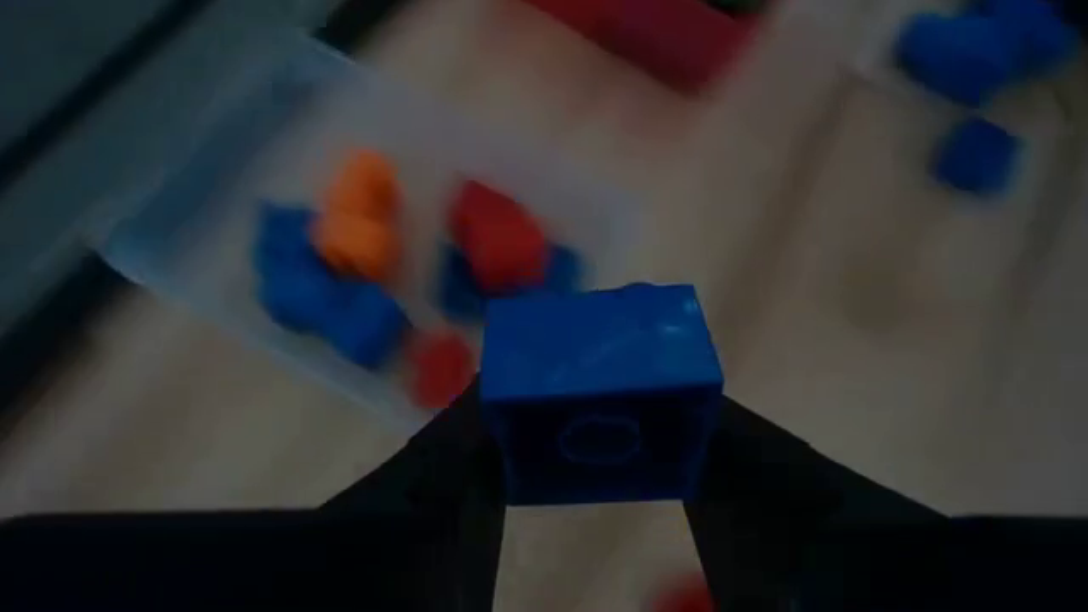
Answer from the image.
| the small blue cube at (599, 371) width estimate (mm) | 31 |
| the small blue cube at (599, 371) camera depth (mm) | 72 |
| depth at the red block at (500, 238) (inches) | 9 |
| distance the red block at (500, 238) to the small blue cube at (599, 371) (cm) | 17 |
